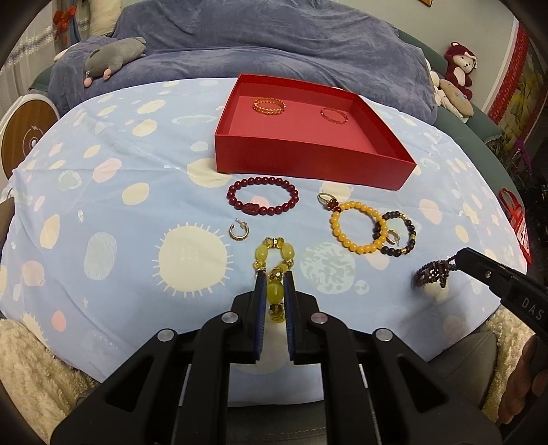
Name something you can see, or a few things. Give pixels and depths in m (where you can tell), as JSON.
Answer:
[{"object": "cloth", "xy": [113, 192], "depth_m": 0.186}, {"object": "orange bracelet", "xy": [269, 105]}, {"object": "amber bracelet", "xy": [357, 227]}, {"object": "thin red bracelet", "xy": [334, 115]}, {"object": "dark red bracelet", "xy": [263, 200]}, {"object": "shared red box", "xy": [308, 164], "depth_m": 0.217}]

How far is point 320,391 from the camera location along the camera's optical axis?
0.372 ft

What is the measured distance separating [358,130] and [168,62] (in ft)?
3.02

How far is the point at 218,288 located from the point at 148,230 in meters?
0.09

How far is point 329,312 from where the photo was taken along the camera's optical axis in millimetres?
153

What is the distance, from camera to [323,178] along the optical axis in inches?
9.21

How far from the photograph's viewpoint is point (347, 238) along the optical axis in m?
0.19

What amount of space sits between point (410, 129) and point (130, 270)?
61.0 cm

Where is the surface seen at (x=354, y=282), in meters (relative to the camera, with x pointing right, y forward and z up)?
(0.071, 0.171, -0.053)

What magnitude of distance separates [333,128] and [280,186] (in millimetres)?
185

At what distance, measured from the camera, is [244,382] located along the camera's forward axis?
0.372ft

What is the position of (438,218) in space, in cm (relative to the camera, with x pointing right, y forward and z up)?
(23.8, 23.8, 0.5)

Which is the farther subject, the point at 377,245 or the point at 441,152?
the point at 441,152

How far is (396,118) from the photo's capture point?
17.36 inches

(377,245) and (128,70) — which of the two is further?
(128,70)

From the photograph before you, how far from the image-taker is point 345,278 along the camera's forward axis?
17.2 cm

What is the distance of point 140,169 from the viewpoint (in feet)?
0.69
